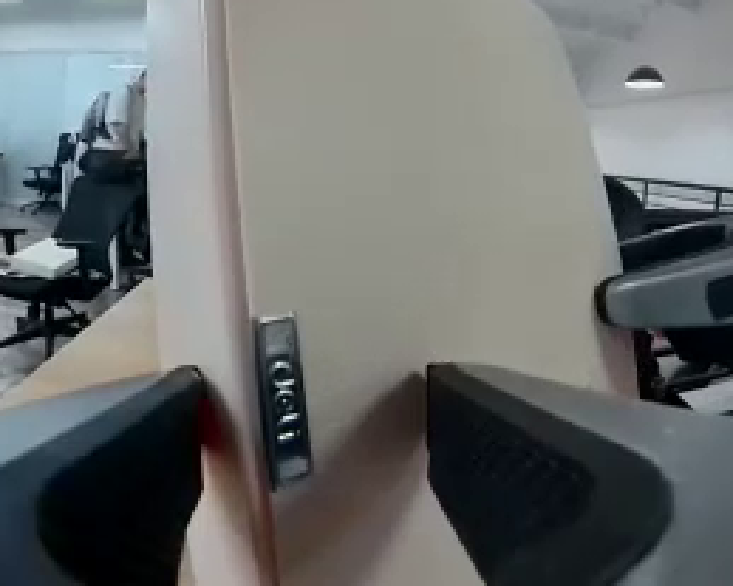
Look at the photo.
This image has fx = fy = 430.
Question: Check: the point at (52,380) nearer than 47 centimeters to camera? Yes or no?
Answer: no

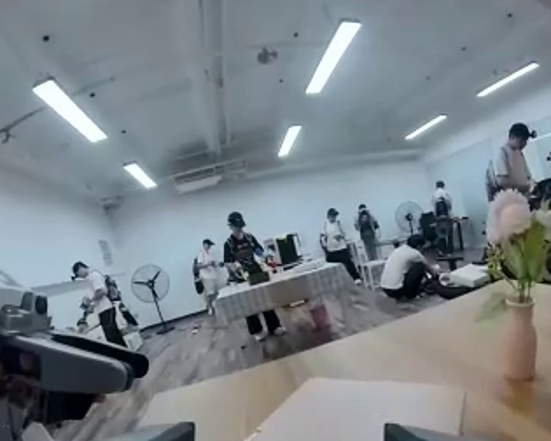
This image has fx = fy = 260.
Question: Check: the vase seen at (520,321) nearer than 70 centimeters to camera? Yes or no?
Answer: yes

